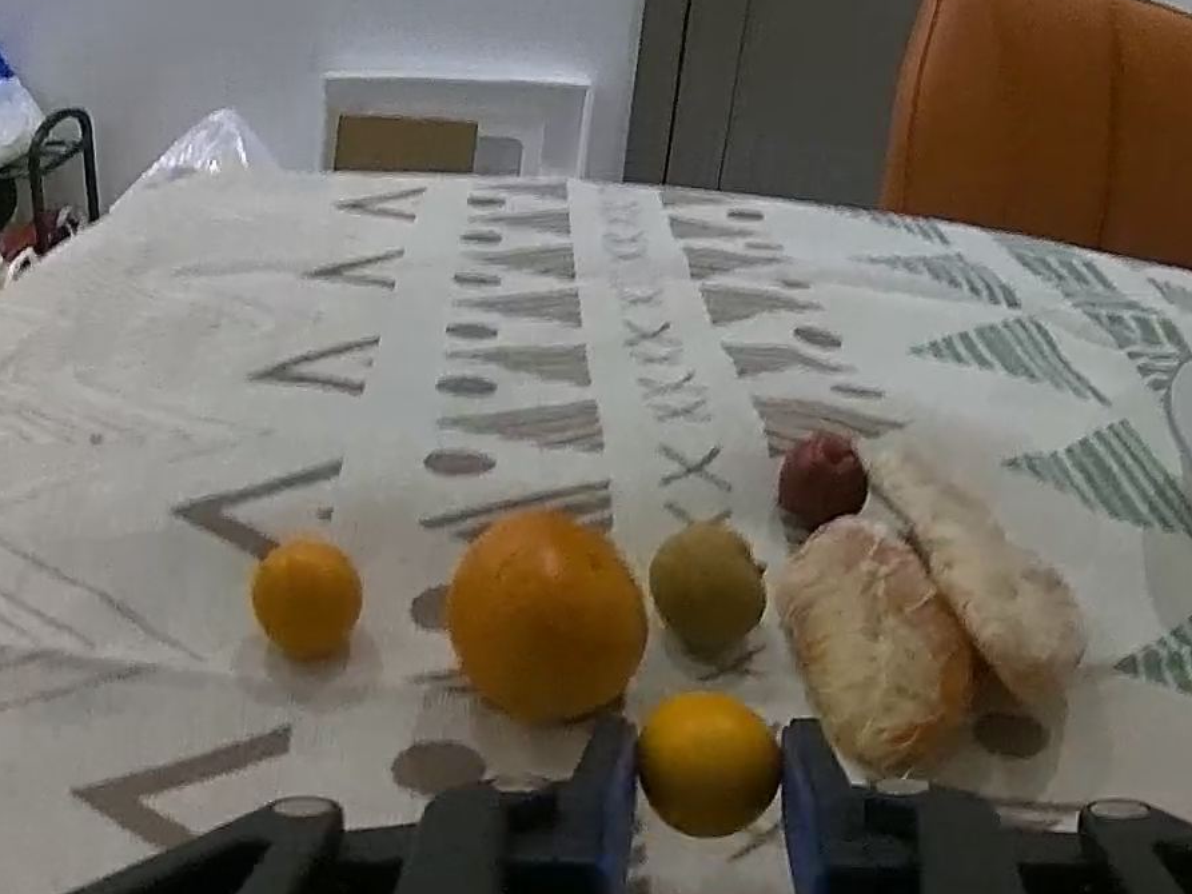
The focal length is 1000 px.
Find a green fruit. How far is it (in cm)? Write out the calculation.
Position in the image: (708, 585)
Endpoints: (675, 533), (744, 646)
Apparent size = sqrt((744 - 675)**2 + (646 - 533)**2) = 132 px
Physical size ~ 3.0 cm
Depth = focal length * physical size / apparent size = 1000 * 3.0 / 132 = 22.7 cm
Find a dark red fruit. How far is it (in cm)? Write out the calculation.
Position in the image: (821, 478)
Endpoints: (777, 499), (861, 461)
Apparent size = sqrt((861 - 777)**2 + (499 - 461)**2) = 92 px
Physical size ~ 2.5 cm
Depth = focal length * physical size / apparent size = 1000 * 2.5 / 92 = 27.2 cm
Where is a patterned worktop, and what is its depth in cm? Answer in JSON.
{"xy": [58, 471], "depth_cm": 23.8}
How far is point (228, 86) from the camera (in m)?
1.484
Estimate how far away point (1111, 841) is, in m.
0.089
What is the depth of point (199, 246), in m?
0.383
